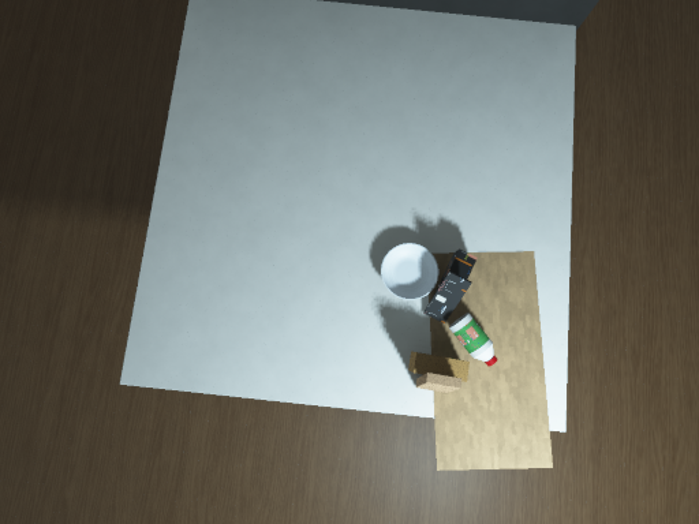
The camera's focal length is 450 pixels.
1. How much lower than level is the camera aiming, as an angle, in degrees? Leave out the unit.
81
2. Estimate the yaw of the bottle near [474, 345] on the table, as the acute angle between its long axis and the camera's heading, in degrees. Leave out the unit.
40
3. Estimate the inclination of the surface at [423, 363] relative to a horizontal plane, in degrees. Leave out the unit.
0
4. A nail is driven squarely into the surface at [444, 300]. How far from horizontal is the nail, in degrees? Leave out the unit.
46
